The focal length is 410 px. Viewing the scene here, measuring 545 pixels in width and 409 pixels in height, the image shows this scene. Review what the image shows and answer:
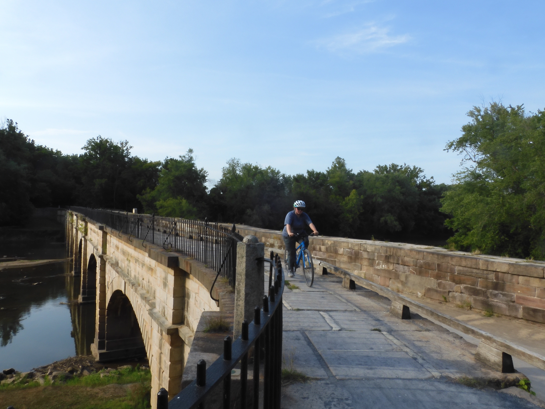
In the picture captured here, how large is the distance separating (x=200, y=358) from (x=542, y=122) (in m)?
21.1

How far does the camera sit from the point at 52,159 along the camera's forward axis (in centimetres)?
6800

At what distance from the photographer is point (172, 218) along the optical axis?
32.2 ft

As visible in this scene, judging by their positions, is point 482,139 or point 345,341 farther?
point 482,139

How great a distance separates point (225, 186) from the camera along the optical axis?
4788 centimetres

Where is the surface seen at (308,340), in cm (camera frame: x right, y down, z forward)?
(38, 143, 432)

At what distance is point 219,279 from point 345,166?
61.2 m

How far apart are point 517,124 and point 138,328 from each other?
19.6 meters

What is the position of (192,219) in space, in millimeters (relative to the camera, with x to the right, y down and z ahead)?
(-1807, 349, 9263)

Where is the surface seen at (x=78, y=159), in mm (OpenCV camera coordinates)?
(-32434, -7533, 68985)

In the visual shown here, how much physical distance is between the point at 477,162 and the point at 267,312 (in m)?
24.3

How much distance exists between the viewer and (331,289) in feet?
24.6

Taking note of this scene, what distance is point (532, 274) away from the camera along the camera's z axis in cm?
691

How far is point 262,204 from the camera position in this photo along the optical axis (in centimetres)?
4663

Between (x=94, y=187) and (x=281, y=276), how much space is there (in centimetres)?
5791

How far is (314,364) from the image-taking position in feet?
11.9

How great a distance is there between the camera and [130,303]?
14.6 metres

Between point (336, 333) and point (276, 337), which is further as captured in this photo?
point (336, 333)

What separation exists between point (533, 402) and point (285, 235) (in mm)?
4782

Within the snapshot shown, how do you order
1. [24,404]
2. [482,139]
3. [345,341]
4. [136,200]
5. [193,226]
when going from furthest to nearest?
[136,200], [482,139], [24,404], [193,226], [345,341]

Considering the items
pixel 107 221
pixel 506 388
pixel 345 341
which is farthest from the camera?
pixel 107 221

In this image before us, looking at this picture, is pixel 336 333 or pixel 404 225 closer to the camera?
pixel 336 333

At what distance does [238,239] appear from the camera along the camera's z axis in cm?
500
